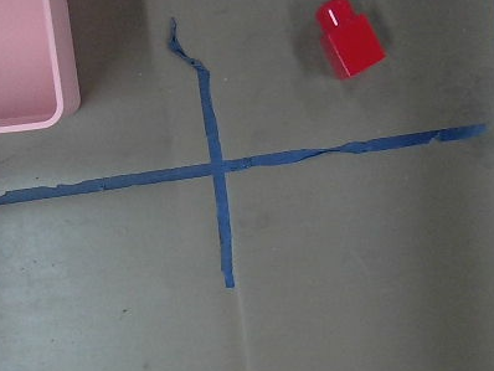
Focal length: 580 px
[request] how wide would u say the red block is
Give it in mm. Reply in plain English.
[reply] Maybe 36 millimeters.
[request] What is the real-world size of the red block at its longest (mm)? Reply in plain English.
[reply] Maybe 58 millimeters.
